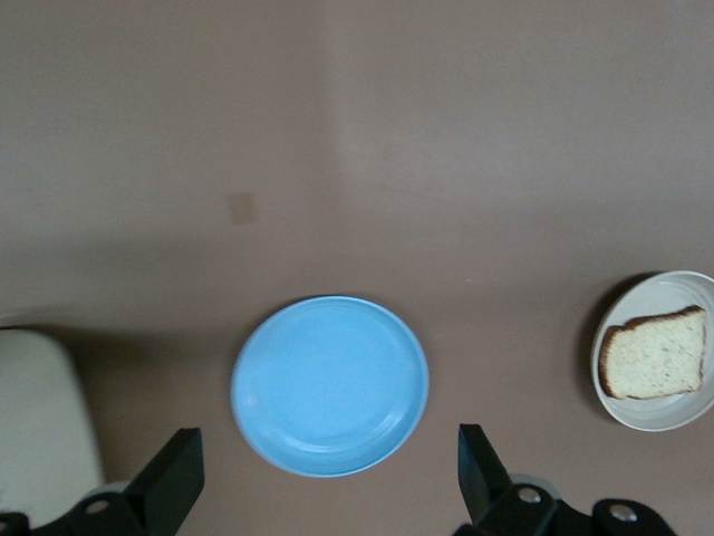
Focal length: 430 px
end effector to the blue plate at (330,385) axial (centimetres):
29
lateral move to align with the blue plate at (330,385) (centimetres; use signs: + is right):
-2
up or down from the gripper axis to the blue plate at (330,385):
down
